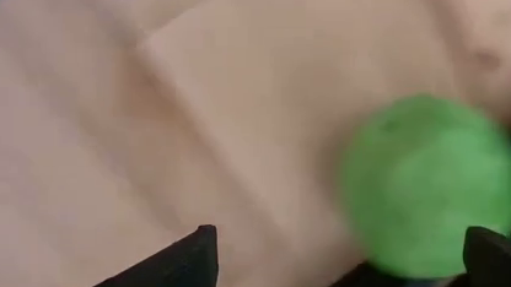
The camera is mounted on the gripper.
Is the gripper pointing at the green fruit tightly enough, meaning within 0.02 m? no
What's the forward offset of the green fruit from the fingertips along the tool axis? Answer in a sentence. Depth-wise, along the approach, the green fruit lies in front of the fingers by 0.049 m.
